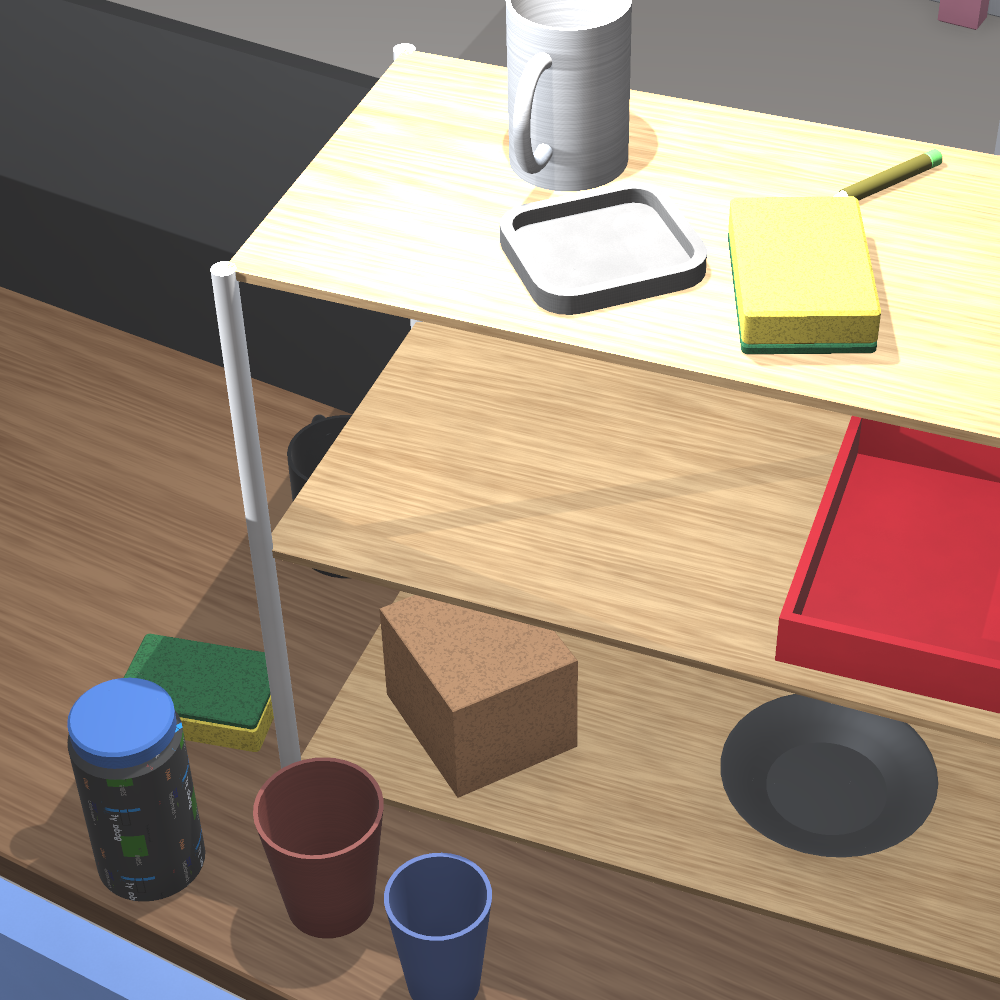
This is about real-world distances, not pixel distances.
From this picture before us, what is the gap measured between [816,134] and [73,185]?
1113mm

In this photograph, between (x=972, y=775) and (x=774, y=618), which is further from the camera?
(x=972, y=775)

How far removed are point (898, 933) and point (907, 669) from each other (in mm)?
235

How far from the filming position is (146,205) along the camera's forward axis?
2115 mm

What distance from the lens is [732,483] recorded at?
1.340 meters

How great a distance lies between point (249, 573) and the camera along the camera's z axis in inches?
63.34

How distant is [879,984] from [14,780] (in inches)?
24.13

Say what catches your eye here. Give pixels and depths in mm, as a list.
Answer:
- tray [602, 248]: 1162 mm
- sponge [802, 276]: 1096 mm

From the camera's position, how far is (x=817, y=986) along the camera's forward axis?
1314mm

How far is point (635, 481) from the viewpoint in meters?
1.344

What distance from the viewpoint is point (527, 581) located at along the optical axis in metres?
1.277

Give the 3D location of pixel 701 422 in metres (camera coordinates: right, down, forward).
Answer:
(0.136, -0.052, 1.387)

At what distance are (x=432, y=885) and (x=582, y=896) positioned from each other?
124mm

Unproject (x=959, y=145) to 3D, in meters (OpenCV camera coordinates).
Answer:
(0.776, -0.599, 3.479)

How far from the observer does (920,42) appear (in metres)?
3.736

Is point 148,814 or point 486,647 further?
point 486,647

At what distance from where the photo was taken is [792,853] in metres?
1.385

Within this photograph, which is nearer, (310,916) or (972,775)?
(310,916)
